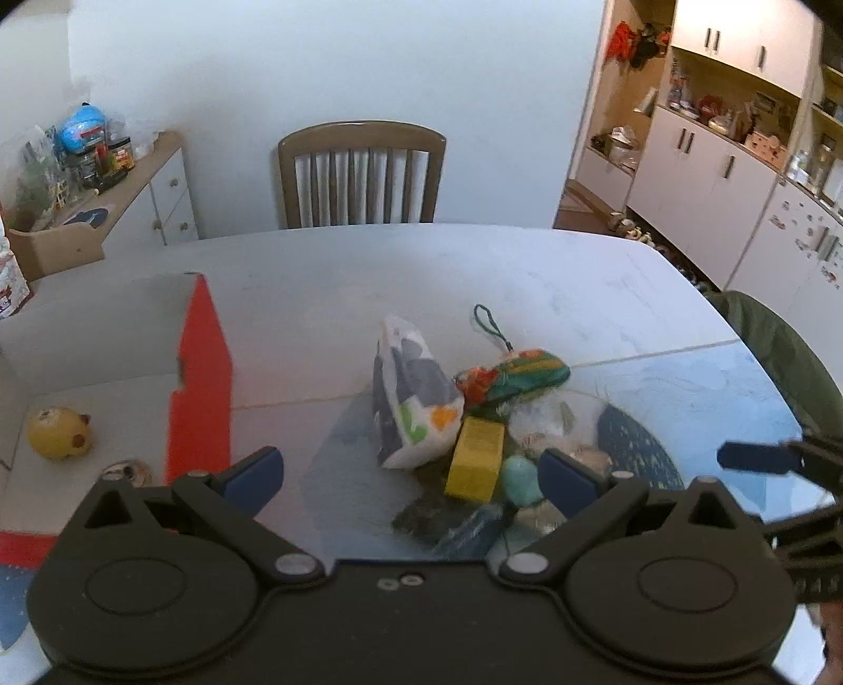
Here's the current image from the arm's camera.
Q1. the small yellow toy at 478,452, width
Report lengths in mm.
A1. Approx. 31 mm

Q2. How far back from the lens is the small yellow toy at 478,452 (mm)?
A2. Approx. 248 mm

